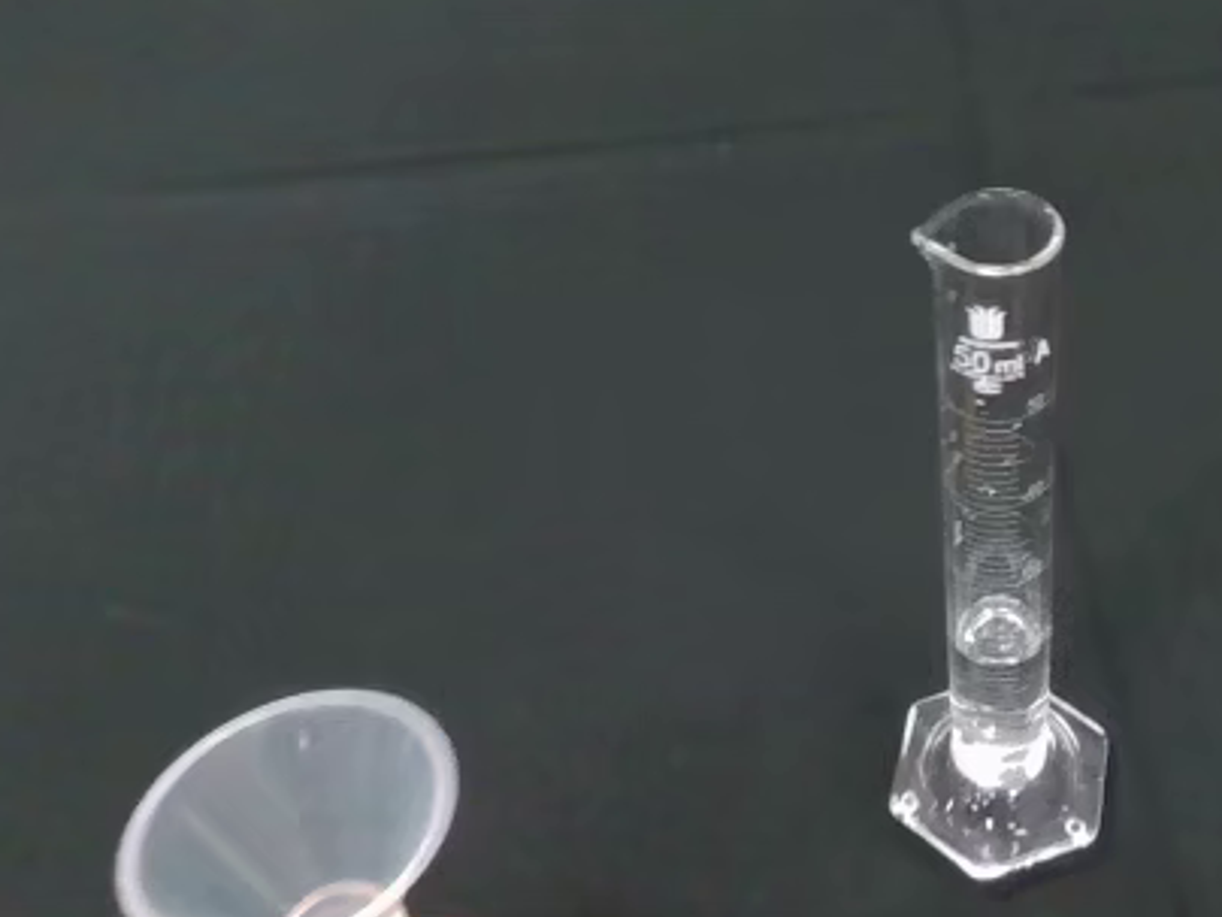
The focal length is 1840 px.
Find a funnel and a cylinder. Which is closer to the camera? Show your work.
Funnel: at (291, 833), depth ≈ 38.0 cm
Cylinder: at (999, 555), depth ≈ 43.7 cm
Compare the depths: 38.0 < 43.7
Closer to the camera: funnel
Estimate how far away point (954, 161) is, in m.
0.718
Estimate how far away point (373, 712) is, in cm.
38.1
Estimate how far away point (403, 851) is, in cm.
36.6
